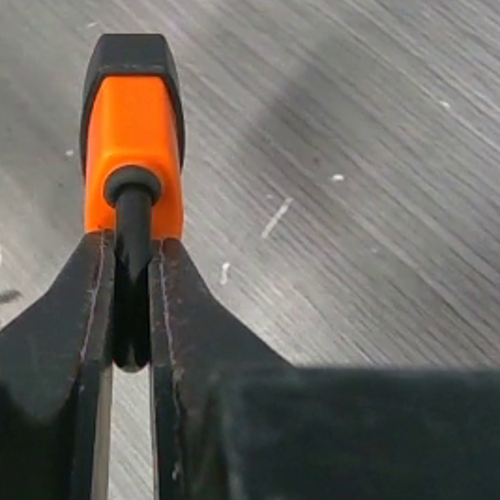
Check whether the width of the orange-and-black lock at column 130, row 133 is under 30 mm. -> Yes.
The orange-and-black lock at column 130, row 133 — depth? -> 143 mm.
